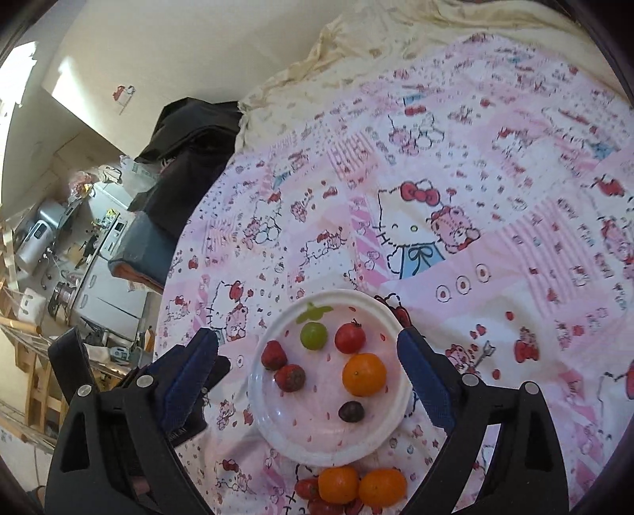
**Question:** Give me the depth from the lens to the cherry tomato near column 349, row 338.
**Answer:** about 0.243m

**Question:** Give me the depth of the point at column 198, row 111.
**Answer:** about 0.957m

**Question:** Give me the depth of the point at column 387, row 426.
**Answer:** about 0.172m

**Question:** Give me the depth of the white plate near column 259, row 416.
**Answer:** about 0.246m

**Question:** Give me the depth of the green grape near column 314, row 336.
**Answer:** about 0.270m

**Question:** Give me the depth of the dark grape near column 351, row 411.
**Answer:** about 0.204m

